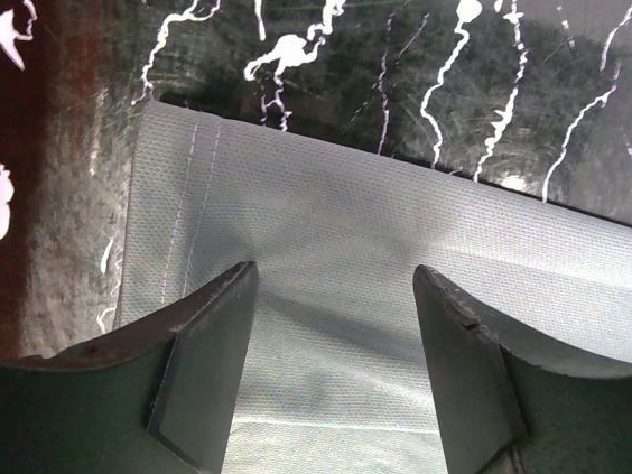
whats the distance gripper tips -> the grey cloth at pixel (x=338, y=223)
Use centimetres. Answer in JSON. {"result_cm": 2}
